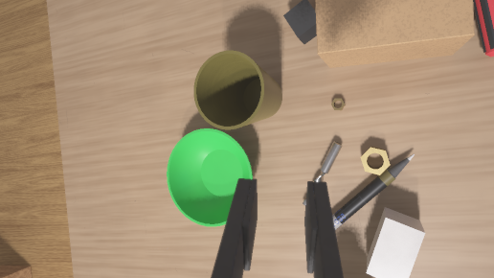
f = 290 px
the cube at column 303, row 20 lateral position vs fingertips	Right: 16 millimeters.
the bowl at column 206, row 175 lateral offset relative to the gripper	Left: 102 millimeters.
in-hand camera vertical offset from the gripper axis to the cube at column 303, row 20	Up: 52 millimeters.
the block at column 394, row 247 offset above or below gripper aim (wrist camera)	Down: 136 millimeters.
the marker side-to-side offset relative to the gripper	Right: 85 millimeters.
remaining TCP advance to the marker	143 millimeters.
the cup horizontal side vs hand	Left.
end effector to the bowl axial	204 millimeters.
